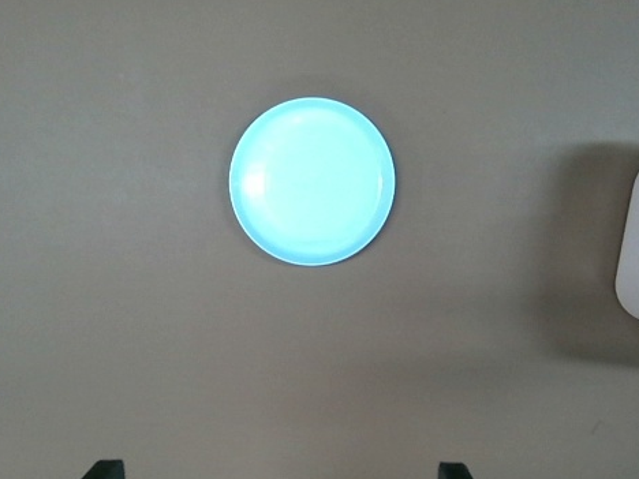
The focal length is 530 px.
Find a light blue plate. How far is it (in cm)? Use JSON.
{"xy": [311, 164], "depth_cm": 60.2}
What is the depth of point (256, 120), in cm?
58.2
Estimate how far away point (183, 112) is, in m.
0.600
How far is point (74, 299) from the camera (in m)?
0.629
